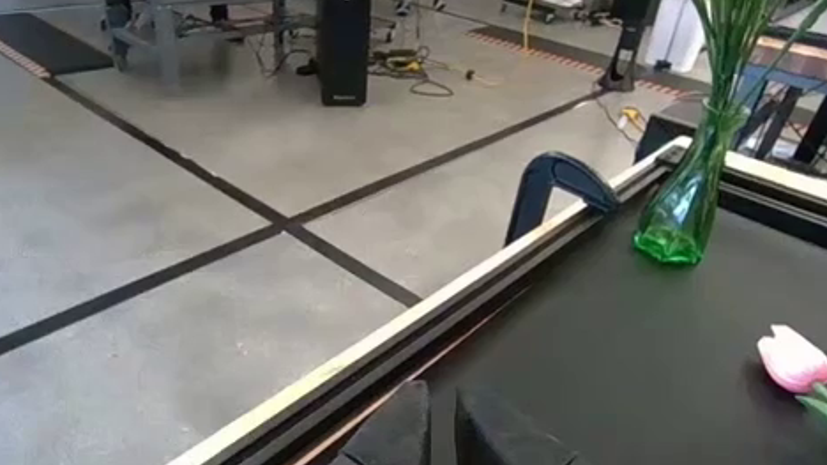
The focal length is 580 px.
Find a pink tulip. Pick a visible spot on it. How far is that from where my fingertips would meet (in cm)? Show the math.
Where the fingertips would meet: at (447, 412), depth ≈ 11.0 cm
Pink tulip: at (797, 363), depth ≈ 36.3 cm
Forward = object depth - fingertip depth = 36.3 - 11.0 = 25.3 cm
Right of the fingertips ≈ 24.8 cm
Down from the fingertips ≈ 1.3 cm
Straight-line distance = √(forward² + right² + down²) = √(25.3² + 24.8² + 1.3²) = 35.5 cm
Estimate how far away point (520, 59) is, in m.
4.337
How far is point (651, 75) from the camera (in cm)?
387.7
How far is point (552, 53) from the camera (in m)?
4.524
